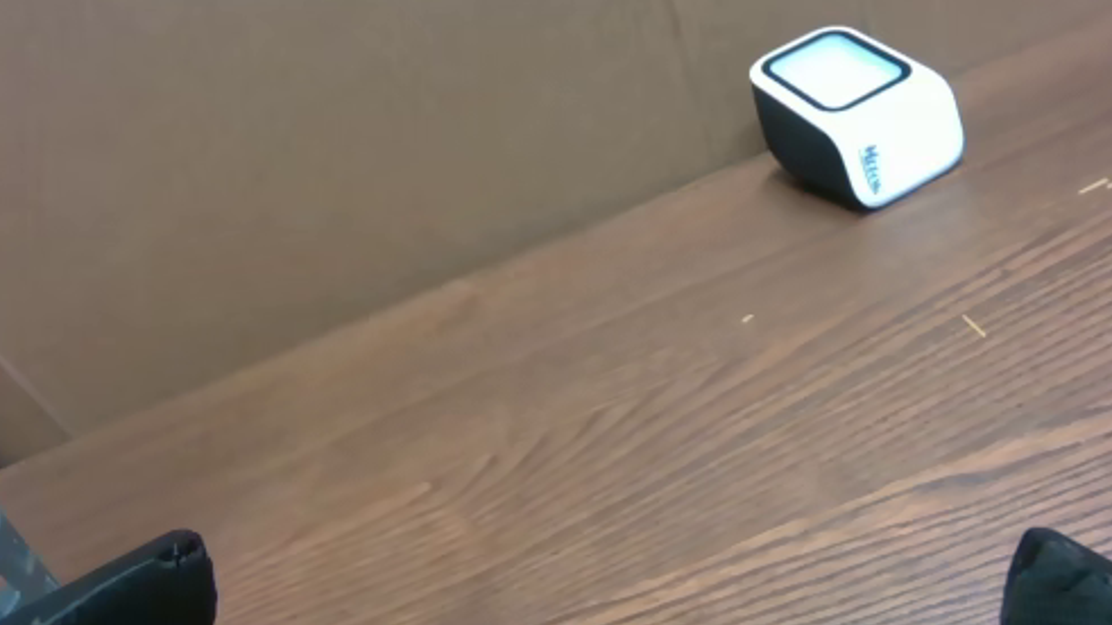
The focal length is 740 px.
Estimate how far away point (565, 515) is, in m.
0.350
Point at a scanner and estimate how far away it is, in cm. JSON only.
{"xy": [857, 118], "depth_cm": 46.2}
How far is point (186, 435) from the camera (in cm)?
57.3
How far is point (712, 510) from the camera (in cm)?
32.0
